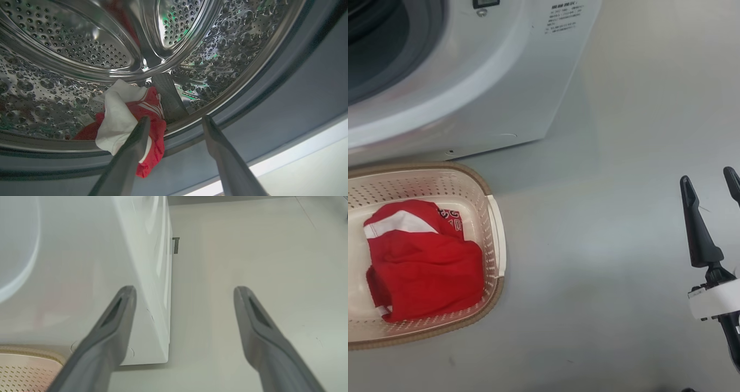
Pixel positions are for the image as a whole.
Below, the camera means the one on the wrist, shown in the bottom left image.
1. If I'm looking through this camera, how far away is the surface at (14,202), in centimeters? No need to be exact. Use a full sentence.
Seen from the camera, the surface at (14,202) lies at a depth of 25 centimetres.
2. Which one is farther, camera-wise: the surface at (69,387) or the surface at (117,205)? Use a full sentence.
Of the surface at (69,387) and the surface at (117,205), the more remote from the camera is the surface at (117,205).
3. Please report the distance between the lens and the surface at (298,210). In centimeters, please. No need to be exact. Use a full sentence.
The distance from the camera to the surface at (298,210) comes out to 84 centimetres.
4. Compared with the surface at (149,379), is the surface at (277,272) farther from the camera? Yes or no?
Yes
5. what is distance of the surface at (192,318) to the camera
In centimeters, please. No need to be exact. Use a full sentence.
The photo places the surface at (192,318) at a depth of 59 centimetres.
6. From the surface at (69,387), how far is the surface at (192,318), in centimeters? No need to be exact. Use a full sentence.
The estimated distance from the surface at (192,318) to the surface at (69,387) is 53 centimetres.
